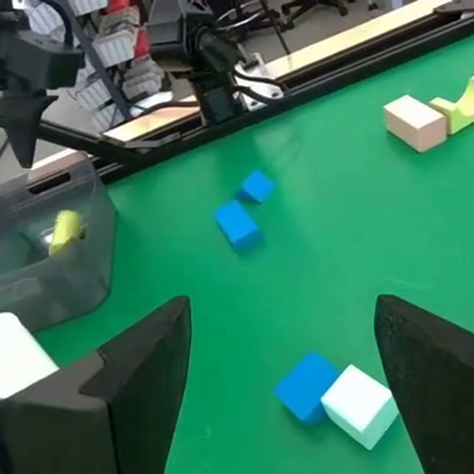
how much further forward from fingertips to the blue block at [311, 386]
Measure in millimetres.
The blue block at [311, 386] is 122 mm ahead.
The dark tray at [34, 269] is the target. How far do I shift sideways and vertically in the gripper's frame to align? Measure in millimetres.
The in-plane displacement from the gripper axis to the dark tray at [34, 269] amounts to 187 mm to the left and 95 mm down.
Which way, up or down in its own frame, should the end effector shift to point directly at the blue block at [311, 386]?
Shift down.
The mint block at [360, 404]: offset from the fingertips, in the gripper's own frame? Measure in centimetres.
Go 5.6 cm to the right, 11.5 cm down and 9.6 cm forward.
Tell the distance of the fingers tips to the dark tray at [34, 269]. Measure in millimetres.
My estimate: 316 mm.
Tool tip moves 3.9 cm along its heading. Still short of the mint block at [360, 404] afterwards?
yes
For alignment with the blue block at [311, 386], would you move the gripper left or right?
The answer is right.
